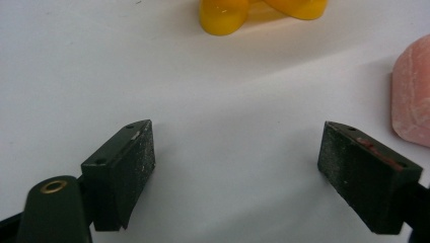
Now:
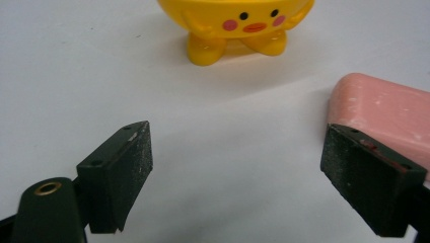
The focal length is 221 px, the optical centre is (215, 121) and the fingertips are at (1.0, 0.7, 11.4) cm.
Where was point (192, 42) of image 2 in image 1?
[205, 5]
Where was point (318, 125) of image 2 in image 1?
[379, 107]
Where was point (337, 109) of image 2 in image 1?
[413, 85]
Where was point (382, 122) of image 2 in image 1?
out of view
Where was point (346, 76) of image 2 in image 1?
[422, 39]
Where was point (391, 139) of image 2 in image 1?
out of view
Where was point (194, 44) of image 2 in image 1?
[208, 7]
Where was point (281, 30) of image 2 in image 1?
out of view
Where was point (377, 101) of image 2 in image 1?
out of view
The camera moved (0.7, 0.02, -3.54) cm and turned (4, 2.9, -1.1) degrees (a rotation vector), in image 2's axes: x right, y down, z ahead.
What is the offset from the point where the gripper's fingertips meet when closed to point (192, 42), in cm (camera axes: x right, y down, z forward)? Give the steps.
Match in image 1: (205, 5)
Lens distortion: small
Without the rotation = (205, 5) rotated by (-4, -2.9, 1.1) degrees = (196, 23)
Shift in y = 23 − 42 = -19 px
Pixels from centre = 23 − 121 = -98 px
Depth = (focal length × move down − pixels from centre × move ahead) ÷ shift = (221 × 0.02 − (-98) × (-3.54)) ÷ (-19) = (4.42 − 346.92) ÷ (-19) = -342.5 ÷ (-19) = 18.0 cm
Right of the camera = (x − centre x) × depth ÷ focal length = (192 − 215) × 18.0 ÷ 221 = -1.9 cm
Down from the camera = (y − centre y) × depth ÷ focal length = (42 − 121) × 18.0 ÷ 221 = -6.4 cm
Offset = (right, down, depth) − fingertips = (-1.9, -6.4, 18.0) − (1.0, 0.7, 11.4) = (-2.9, -7.1, 6.6) cm
Between the fingers? no
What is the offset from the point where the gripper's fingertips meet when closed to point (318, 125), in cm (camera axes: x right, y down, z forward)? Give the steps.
Match in image 1: (379, 107)
Lens distortion: small
Without the rotation = (379, 107) rotated by (-4, -2.9, 1.1) degrees = (362, 126)
Shift in x = 362 − 318 = 44 px
Pixels from centre = 362 − 215 = 147 px
Depth = (focal length × move right − pixels from centre × move ahead) ÷ shift = (221 × 0.7 − 147 × (-3.54)) ÷ 44 = (154.7 − (-520.38)) ÷ 44 = 675.08 ÷ 44 = 15.3 cm
Right of the camera = (x − centre x) × depth ÷ focal length = (318 − 215) × 15.3 ÷ 221 = 7.1 cm
Down from the camera = (y − centre y) × depth ÷ focal length = (125 − 121) × 15.3 ÷ 221 = 0.3 cm
Offset = (right, down, depth) − fingertips = (7.1, 0.3, 15.3) − (1.0, 0.7, 11.4) = (6.1, -0.4, 3.9) cm
Between the fingers? no
